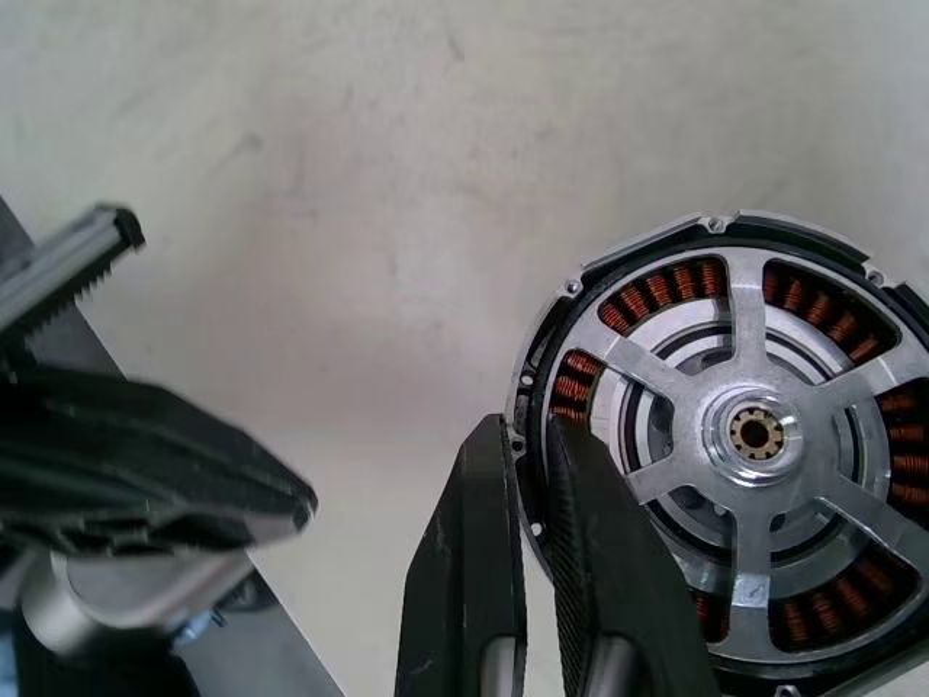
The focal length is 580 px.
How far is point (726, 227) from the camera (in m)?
0.098
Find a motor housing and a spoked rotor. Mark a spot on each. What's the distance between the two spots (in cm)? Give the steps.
Motor housing: pixel (648, 301), depth ≈ 10.1 cm
Spoked rotor: pixel (758, 431), depth ≈ 9.0 cm
Offset in the image plane ≈ 2.6 cm
Depth offset = 10.1 - 9.0 = 1.1 cm
Total distance = √(offset in the image plane² + depth offset²) = √(2.6² + 1.1²) = 2.8 cm
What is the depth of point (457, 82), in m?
0.179
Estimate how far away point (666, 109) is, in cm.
16.0
